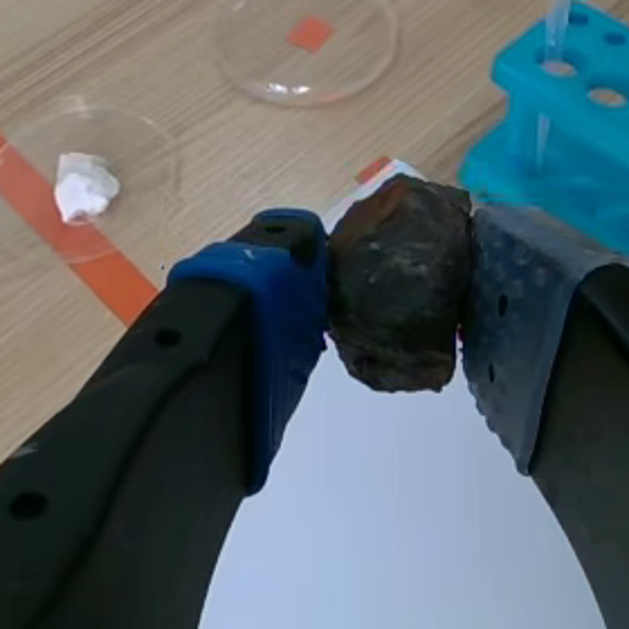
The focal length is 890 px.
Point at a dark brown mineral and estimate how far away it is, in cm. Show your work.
Position in the image: (400, 286)
Edge pixels: (400, 176), (400, 392)
Apparent span = 392 - 176 = 216 px
Real span ≈ 3.6 cm
Distance from the camera = focal length * real span / apparent span = 890 * 3.6 / 216 = 14.8 cm
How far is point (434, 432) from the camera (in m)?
0.314
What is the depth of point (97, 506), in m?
0.077
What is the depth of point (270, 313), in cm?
11.6
